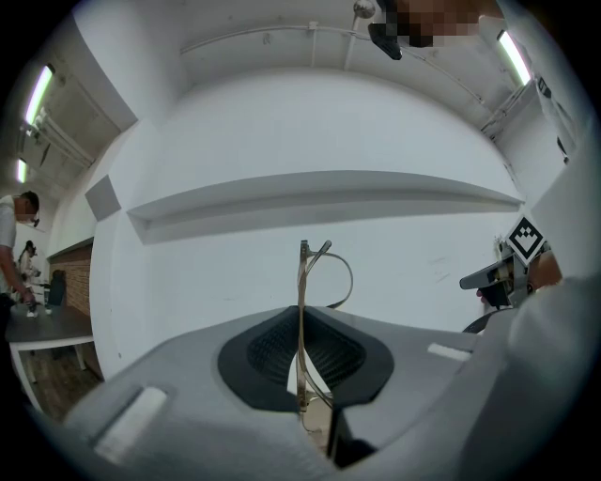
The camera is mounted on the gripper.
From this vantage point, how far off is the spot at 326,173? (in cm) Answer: roughly 53.3 cm
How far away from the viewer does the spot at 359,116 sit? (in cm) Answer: roughly 65.1 cm
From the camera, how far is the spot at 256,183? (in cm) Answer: roughly 54.1 cm
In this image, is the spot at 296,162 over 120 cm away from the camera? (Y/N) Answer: N
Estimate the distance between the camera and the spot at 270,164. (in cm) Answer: roughly 51.8 cm
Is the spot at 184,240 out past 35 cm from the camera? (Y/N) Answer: Y
